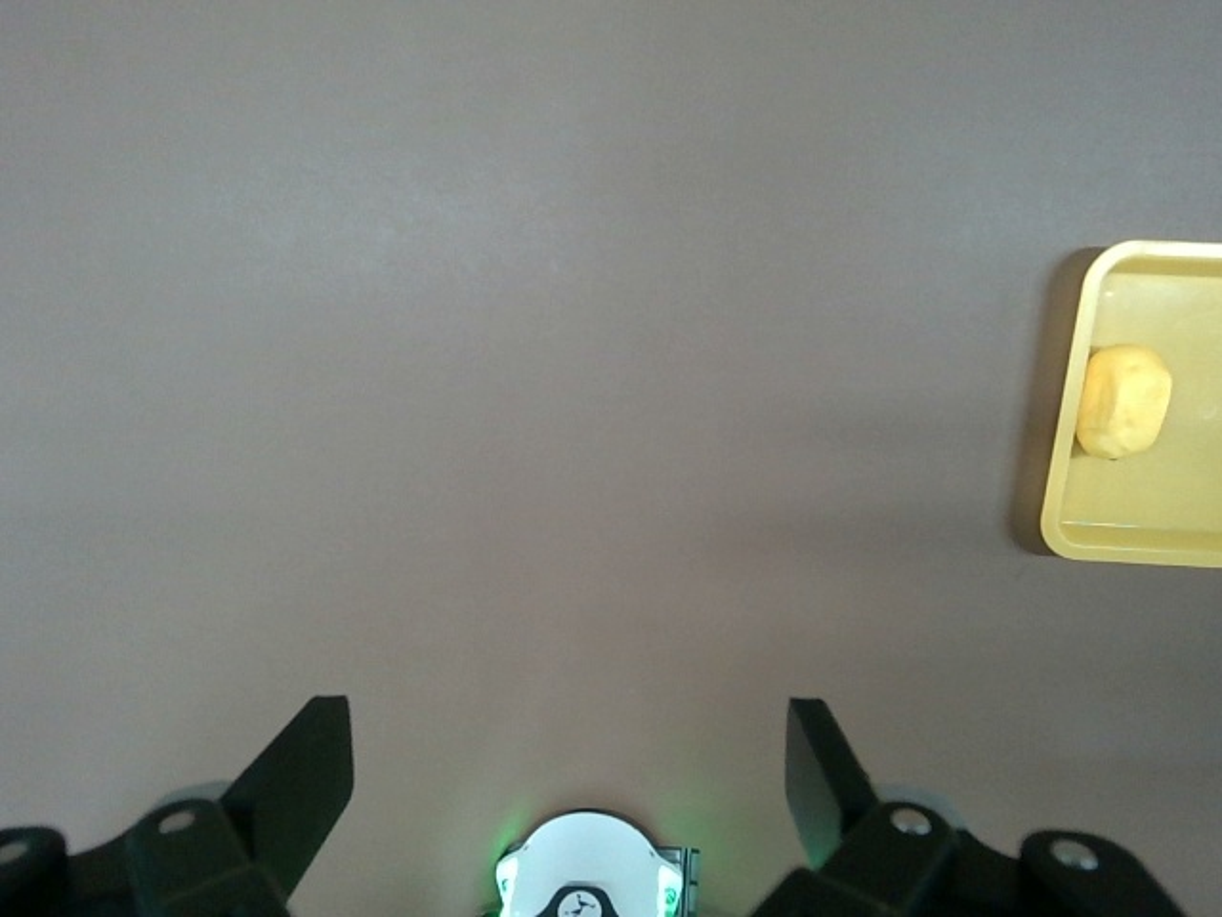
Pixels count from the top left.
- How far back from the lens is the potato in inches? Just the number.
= 22.2
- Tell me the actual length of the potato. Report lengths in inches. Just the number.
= 3.4
